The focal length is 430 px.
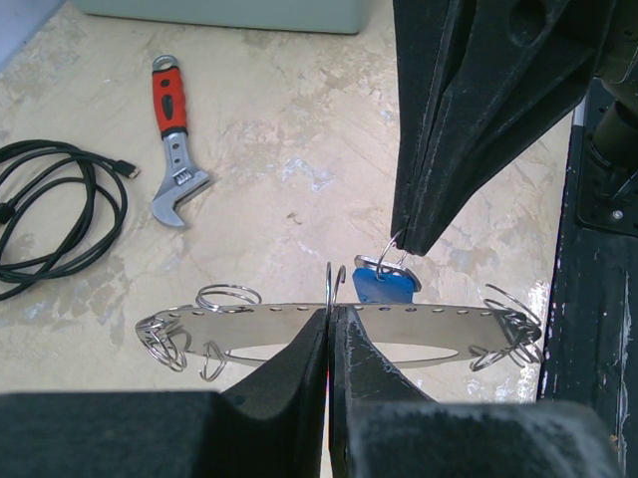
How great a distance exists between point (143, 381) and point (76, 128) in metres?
0.323

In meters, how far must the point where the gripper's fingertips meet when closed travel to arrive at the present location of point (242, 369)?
0.259

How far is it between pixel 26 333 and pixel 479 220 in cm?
44.6

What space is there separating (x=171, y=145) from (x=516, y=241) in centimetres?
38.1

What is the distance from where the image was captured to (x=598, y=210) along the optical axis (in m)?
0.397

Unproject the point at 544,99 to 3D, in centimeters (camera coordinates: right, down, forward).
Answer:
(7.0, -4.4, 12.7)

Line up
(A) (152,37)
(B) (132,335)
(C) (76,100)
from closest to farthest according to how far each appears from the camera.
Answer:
(B) (132,335), (C) (76,100), (A) (152,37)

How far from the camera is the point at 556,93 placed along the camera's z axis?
4.99 inches

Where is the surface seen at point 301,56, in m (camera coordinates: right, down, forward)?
(-0.021, -0.232, 0.548)

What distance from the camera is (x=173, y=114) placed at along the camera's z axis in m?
0.506

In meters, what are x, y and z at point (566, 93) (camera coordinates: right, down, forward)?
(0.078, -0.046, 0.127)

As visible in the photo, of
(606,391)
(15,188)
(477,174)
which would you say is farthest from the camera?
(15,188)

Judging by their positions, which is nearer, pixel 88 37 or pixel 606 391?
pixel 606 391

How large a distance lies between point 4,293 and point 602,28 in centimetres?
49.9

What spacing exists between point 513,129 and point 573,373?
11.90 inches

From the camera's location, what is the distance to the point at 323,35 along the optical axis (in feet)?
1.842

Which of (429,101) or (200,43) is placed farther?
(200,43)

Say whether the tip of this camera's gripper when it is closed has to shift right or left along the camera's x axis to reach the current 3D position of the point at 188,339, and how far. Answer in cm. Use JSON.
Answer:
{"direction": "left", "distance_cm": 5.6}

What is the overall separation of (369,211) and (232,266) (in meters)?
0.146

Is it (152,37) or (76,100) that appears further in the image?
(152,37)

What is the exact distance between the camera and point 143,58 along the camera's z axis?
57.8 cm

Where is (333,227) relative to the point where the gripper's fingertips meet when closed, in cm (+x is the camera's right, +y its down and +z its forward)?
(0.9, -3.7, 28.5)

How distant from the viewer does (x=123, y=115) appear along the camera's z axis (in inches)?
21.07

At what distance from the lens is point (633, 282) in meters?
0.366

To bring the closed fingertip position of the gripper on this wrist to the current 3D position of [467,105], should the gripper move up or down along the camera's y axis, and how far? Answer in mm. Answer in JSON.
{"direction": "up", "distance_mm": 59}

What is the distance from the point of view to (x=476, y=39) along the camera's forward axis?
0.094 meters

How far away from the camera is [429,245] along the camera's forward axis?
137 mm
